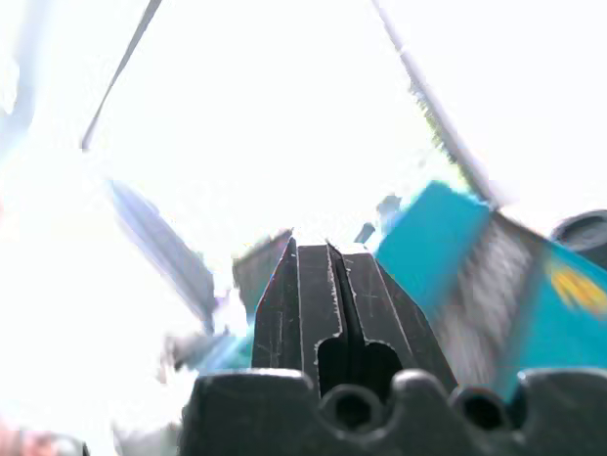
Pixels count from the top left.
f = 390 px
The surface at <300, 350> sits 61mm from the camera.
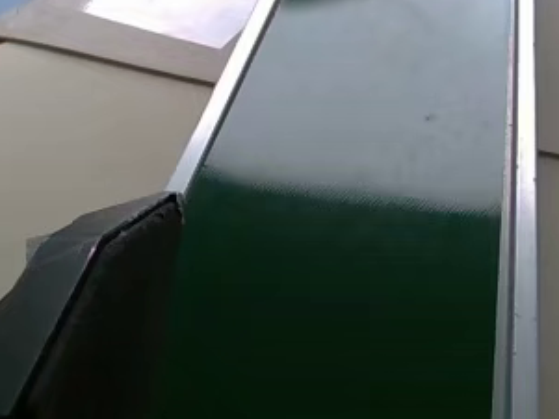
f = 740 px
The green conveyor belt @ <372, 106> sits 199mm from the camera.
